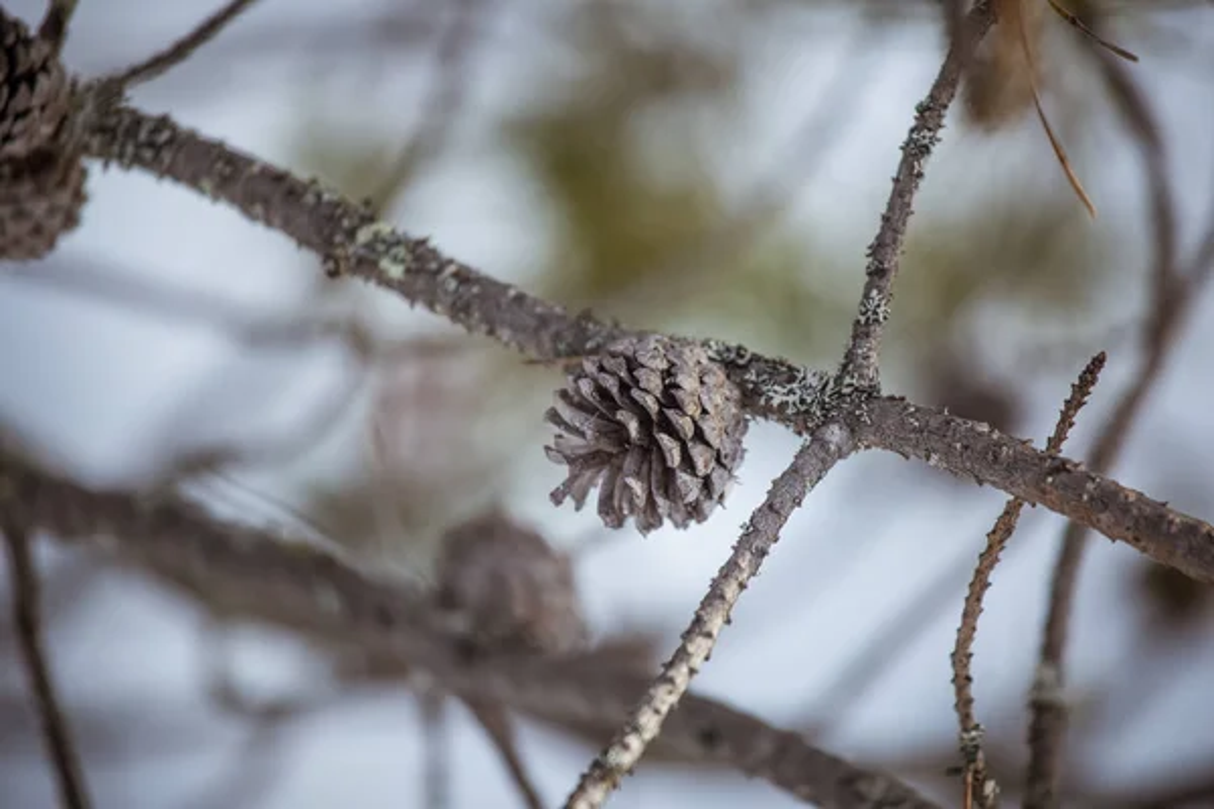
How much distance separates the camera from the spot at [794, 393]?
Answer:
37.9 centimetres
Estimate how far the brown pine cone @ [648, 433] lies from the spot at [411, 632] in the physical scene.
Answer:
19.3 centimetres
Camera distance of the brown pine cone @ [648, 433]?
Answer:
38.2 centimetres
Could you estimate how far the spot at [411, 632] is from the camera?
Answer:
54.6 centimetres
Is the spot at [464, 630] less than 110 centimetres away from where the picture was taken? (yes/no)
Answer:
Yes
